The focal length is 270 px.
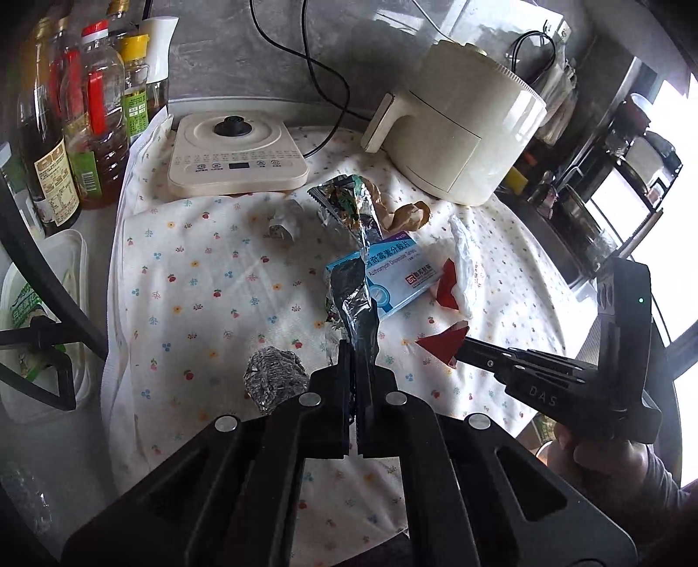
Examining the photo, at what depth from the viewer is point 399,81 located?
43.7 centimetres

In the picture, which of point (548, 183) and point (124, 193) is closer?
point (124, 193)

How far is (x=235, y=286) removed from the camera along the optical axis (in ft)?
0.703

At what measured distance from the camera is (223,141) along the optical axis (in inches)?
11.62

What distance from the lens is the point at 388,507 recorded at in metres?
0.141

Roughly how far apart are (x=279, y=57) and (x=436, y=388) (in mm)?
513

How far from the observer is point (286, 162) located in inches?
11.87

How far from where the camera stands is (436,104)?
32.3 cm

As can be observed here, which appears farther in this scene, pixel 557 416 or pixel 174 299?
pixel 174 299

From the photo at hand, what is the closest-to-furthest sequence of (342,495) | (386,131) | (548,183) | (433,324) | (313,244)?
(342,495), (433,324), (313,244), (386,131), (548,183)

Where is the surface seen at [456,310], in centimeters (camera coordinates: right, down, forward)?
(11.8, 3.5, 27.7)

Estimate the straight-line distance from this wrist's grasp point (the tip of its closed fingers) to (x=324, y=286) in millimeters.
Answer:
119

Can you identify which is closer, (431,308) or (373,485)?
(373,485)

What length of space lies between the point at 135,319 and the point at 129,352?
2.9 centimetres

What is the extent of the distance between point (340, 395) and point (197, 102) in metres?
0.477

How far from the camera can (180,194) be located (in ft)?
0.761

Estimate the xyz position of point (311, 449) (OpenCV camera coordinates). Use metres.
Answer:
(-0.011, 0.049, 0.065)

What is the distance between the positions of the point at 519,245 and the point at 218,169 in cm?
49.9

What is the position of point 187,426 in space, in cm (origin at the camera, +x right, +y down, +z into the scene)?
(-10.7, 9.8, 13.5)

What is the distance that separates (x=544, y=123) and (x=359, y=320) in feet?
2.891

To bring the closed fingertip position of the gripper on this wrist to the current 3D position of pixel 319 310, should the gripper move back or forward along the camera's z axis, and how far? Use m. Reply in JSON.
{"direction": "forward", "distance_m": 0.097}

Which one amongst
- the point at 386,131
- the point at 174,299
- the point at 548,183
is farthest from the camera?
the point at 548,183

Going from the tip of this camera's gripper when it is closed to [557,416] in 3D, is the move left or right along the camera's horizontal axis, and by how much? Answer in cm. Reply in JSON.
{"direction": "right", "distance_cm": 11.3}

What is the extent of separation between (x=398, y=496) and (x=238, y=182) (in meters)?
0.324

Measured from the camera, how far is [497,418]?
21.2 cm

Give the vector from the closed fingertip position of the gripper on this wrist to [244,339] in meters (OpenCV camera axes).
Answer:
(-0.079, 0.011, 0.060)

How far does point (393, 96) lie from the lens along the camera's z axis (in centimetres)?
32.7
